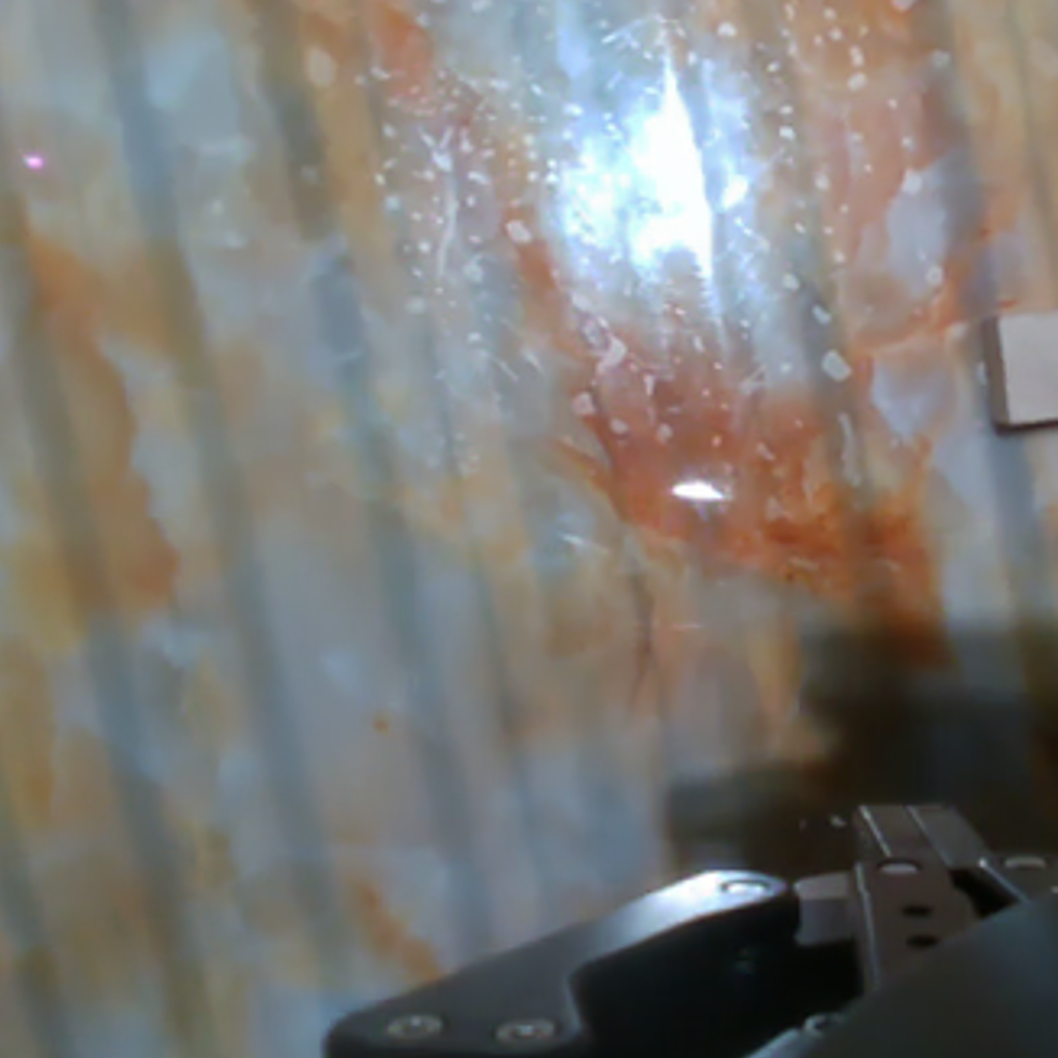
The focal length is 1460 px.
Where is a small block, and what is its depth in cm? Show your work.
Location: (1049, 347)
Opposite edges: (1053, 312), (1053, 422)
Size in pixels = 422 - 312 = 110 px
True size ~ 2.9 cm
Depth = focal length * true size / size in pixels = 1460 * 2.9 / 110 = 38.5 cm
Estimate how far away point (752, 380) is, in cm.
42.4
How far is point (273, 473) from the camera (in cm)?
43.1
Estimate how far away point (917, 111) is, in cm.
41.5
